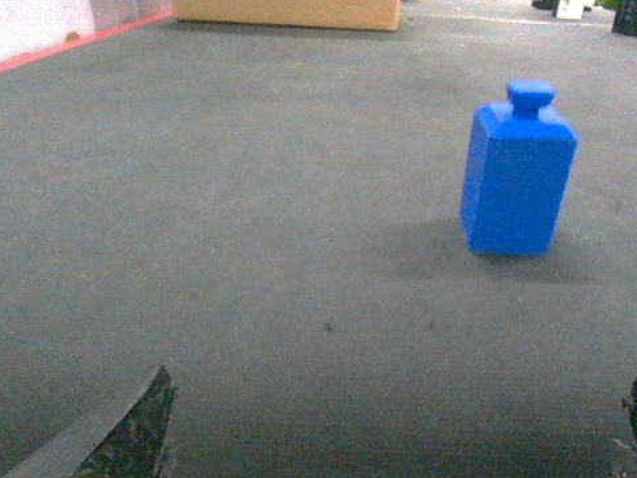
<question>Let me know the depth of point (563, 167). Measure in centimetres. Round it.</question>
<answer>About 27 cm.</answer>
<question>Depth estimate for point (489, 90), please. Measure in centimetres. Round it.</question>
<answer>About 66 cm.</answer>
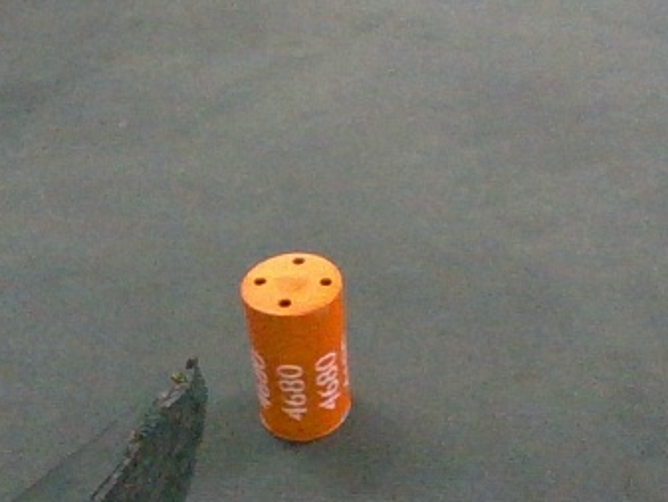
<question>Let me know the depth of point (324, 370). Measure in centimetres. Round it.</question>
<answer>About 37 cm.</answer>
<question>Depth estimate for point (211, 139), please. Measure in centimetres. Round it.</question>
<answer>About 69 cm.</answer>
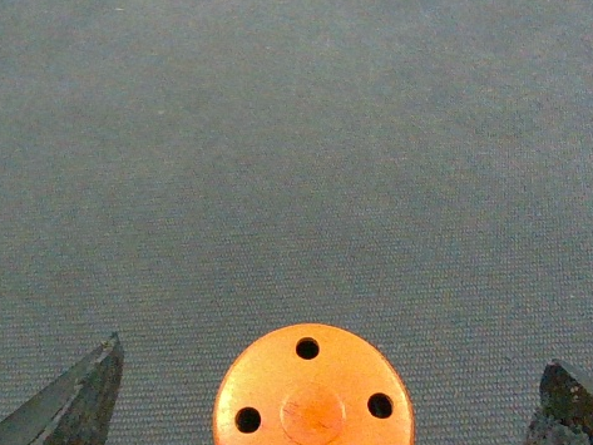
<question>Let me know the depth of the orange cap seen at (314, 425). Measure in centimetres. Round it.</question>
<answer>About 11 cm.</answer>
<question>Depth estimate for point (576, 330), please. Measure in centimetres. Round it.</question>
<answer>About 21 cm.</answer>
